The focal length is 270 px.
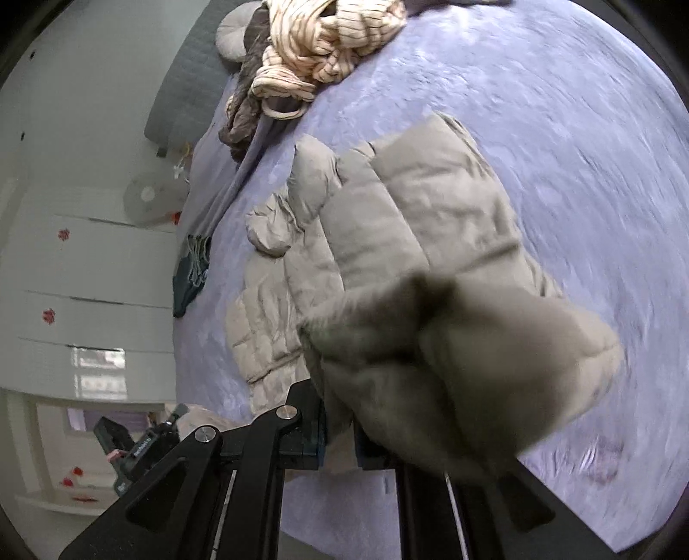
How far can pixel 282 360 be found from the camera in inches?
16.24

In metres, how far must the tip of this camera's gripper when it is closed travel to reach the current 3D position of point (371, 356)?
0.070

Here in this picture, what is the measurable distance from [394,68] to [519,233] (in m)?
0.370

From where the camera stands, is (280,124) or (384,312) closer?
(384,312)

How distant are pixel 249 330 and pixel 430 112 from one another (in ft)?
1.514

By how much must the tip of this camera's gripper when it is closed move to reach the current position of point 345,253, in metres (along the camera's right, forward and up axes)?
(0.004, 0.174, 0.085)

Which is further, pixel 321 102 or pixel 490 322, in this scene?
pixel 321 102

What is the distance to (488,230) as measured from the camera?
0.197 m

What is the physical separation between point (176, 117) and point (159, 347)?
1.726 m

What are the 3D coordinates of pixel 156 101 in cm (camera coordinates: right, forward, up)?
(-123.2, 111.5, 130.7)

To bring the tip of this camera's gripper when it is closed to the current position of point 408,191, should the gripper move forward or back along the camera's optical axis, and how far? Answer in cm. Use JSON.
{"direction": "forward", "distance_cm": 12.0}

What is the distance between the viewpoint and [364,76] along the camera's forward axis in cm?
39.2

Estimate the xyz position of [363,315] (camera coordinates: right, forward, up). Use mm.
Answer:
(5, 63, -4)

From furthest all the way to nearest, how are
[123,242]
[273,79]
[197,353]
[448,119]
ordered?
[123,242], [197,353], [273,79], [448,119]

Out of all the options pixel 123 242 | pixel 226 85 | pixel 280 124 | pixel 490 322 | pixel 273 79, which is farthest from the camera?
pixel 123 242

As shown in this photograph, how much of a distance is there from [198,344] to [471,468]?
0.965 meters

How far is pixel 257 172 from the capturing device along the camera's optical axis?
68.5 centimetres

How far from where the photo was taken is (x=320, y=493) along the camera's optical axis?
0.315 m

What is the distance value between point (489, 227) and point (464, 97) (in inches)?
8.02

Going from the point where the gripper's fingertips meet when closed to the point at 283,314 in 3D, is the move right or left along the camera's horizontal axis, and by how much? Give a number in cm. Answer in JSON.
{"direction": "left", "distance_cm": 8.7}

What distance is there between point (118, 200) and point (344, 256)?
7.862 ft

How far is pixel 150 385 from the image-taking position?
1633 mm

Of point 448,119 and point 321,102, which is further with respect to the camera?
point 321,102

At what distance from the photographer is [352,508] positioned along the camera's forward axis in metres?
0.271

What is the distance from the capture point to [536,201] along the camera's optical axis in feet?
0.625

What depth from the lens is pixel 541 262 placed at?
185 millimetres

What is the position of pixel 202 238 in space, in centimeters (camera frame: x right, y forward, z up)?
(-53.3, 93.1, 22.6)
